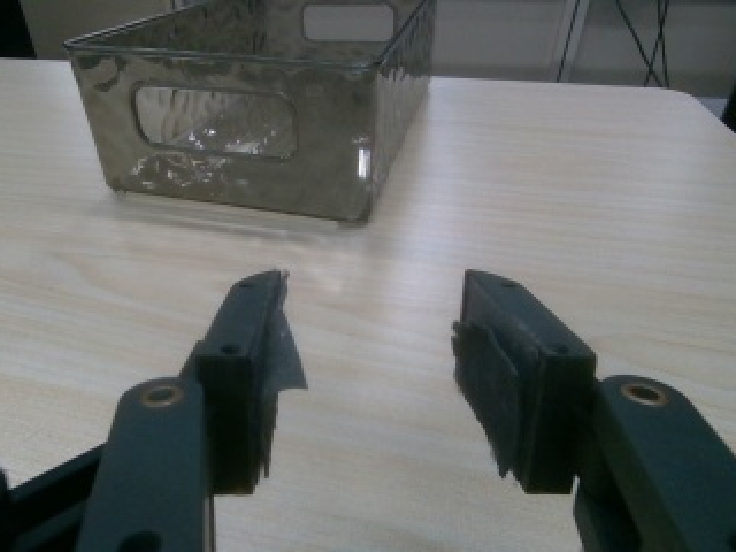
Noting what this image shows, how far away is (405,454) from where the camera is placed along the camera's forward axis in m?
0.148

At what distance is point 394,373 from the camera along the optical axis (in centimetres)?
17.3

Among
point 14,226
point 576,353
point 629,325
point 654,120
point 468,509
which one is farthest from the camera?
point 654,120

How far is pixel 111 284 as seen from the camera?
0.208m

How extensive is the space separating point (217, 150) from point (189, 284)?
0.075 m

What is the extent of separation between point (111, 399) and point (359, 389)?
83mm

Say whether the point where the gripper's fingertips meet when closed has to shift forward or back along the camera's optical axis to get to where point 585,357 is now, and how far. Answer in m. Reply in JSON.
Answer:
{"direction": "back", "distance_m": 0.041}

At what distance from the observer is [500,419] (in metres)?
0.085

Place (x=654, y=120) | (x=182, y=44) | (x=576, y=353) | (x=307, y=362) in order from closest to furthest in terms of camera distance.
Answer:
(x=576, y=353)
(x=307, y=362)
(x=182, y=44)
(x=654, y=120)

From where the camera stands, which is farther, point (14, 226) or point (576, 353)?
point (14, 226)

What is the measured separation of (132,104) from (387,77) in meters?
0.124

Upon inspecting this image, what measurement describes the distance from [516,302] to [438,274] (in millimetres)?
133

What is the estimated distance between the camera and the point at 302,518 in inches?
5.16

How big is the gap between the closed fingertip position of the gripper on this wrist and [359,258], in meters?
0.116

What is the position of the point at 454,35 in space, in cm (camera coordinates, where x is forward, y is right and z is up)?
(145.7, 24.5, 69.2)

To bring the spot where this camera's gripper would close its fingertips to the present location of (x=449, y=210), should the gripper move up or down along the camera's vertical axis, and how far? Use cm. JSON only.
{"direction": "up", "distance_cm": 4.1}

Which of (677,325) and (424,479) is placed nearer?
(424,479)

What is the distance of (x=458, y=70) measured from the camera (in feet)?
4.955

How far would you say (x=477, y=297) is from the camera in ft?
0.314

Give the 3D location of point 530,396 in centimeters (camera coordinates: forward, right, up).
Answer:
(7.6, 2.4, -1.8)

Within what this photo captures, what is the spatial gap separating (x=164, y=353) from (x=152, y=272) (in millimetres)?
53

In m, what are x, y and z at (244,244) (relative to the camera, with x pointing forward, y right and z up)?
(0.234, -0.059, 0.015)

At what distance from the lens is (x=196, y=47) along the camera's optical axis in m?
0.325

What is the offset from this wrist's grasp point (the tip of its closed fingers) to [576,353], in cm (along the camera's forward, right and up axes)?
(-4.0, 3.0, -0.4)

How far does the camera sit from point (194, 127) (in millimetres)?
239

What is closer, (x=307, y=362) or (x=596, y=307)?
(x=307, y=362)

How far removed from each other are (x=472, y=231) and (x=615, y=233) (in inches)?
2.71
